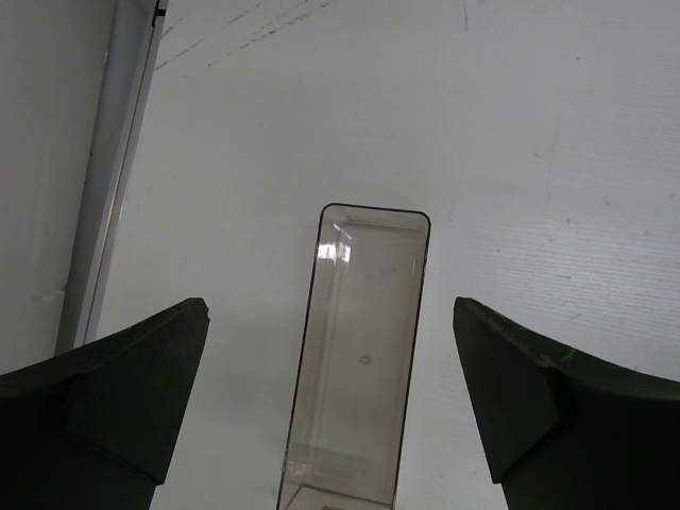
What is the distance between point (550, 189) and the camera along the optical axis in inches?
12.87

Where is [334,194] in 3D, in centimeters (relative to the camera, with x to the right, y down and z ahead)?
(-0.8, -5.7, 36.1)

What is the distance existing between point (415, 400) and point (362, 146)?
21.6cm

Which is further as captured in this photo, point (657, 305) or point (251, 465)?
point (251, 465)

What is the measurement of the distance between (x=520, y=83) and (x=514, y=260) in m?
0.148

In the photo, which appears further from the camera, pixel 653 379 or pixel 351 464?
pixel 351 464

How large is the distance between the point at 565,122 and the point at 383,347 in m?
0.233

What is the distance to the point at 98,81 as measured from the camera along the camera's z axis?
46.4 centimetres

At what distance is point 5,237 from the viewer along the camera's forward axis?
1.262 feet

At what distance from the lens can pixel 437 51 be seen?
358mm

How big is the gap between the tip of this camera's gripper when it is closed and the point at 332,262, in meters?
0.205

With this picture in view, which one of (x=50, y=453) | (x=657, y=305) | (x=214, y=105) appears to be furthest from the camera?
(x=214, y=105)

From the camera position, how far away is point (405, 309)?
33.7 centimetres

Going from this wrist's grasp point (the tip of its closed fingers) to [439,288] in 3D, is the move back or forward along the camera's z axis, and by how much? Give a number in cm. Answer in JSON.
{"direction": "forward", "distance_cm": 18.6}

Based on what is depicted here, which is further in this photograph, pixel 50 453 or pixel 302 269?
pixel 302 269

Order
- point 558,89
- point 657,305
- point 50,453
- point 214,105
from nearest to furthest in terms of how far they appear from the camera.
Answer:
point 50,453 < point 657,305 < point 558,89 < point 214,105

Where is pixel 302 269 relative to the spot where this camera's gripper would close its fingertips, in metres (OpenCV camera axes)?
(-0.029, -0.009, 0.210)

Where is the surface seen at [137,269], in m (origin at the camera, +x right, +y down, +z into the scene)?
(-0.194, 0.008, 0.391)

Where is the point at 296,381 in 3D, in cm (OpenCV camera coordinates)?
(-3.7, 9.6, 33.0)

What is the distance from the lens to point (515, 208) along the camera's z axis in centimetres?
33.0

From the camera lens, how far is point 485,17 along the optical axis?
35.3 centimetres

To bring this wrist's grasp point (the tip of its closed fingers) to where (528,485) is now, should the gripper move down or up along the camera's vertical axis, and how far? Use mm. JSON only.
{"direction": "down", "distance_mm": 33}

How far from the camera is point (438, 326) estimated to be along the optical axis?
0.332 metres

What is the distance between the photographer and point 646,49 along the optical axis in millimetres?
325

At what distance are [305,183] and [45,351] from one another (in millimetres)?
341

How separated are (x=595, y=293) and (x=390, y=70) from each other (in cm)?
24.9

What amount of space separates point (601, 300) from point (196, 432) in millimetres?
350
